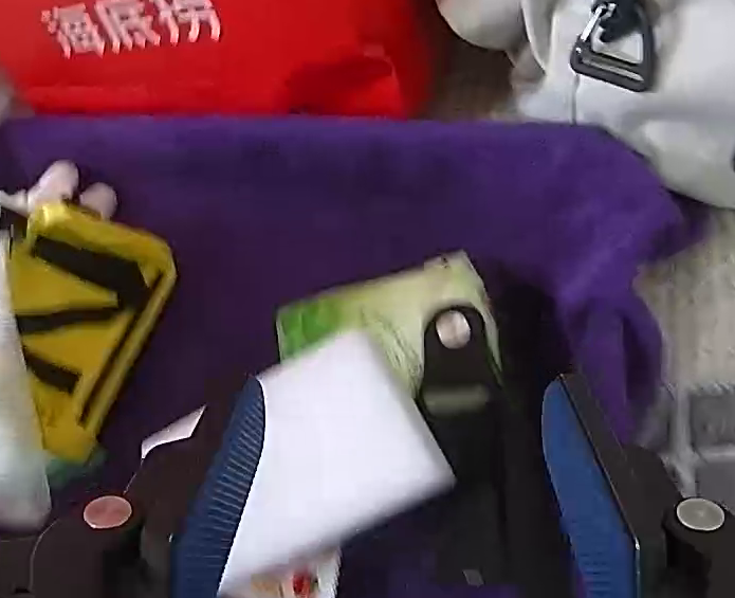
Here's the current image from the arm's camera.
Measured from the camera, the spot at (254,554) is 17 centimetres away.
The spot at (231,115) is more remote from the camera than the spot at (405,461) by 11 centimetres.
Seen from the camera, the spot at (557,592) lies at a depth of 16 centimetres.
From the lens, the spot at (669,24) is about 19 centimetres away.
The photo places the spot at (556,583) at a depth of 16 centimetres.
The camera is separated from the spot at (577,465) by 9 centimetres.
